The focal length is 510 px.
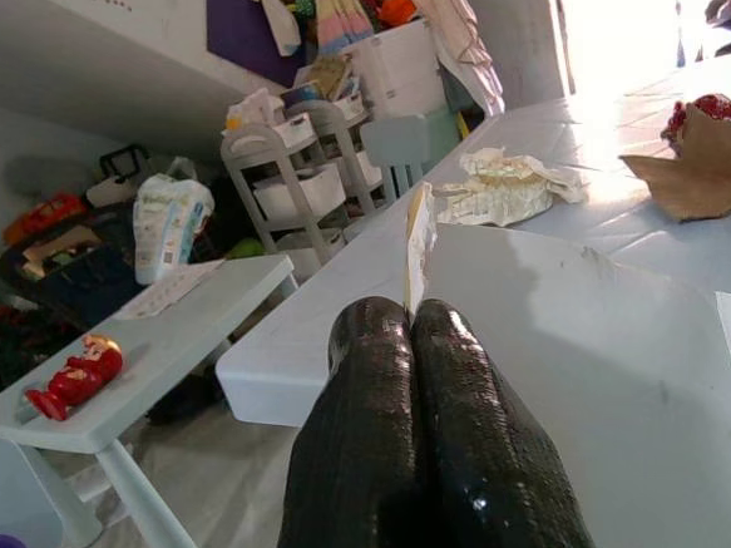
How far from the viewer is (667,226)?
1.140 ft

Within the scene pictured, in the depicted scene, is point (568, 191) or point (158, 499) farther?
point (158, 499)

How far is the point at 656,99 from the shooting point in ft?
2.093

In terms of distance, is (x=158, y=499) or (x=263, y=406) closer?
(x=263, y=406)

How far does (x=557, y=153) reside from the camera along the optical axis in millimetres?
566

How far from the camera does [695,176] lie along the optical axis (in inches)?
14.70

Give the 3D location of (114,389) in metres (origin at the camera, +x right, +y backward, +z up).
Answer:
(-0.510, -1.028, -0.235)

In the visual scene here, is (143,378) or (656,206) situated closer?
(656,206)

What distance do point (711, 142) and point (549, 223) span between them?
0.123 meters

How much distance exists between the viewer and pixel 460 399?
2.50 inches

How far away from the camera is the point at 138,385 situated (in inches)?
39.74

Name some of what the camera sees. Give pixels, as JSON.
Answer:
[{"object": "thin pale slip", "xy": [419, 245]}]

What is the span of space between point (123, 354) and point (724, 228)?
1.189 m

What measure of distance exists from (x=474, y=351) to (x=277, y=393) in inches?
10.22

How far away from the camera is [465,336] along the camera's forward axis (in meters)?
0.079

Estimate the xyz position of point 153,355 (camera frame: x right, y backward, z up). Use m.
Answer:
(-0.466, -1.114, -0.179)

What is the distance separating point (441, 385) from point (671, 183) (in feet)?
1.263

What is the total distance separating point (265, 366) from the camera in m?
0.332
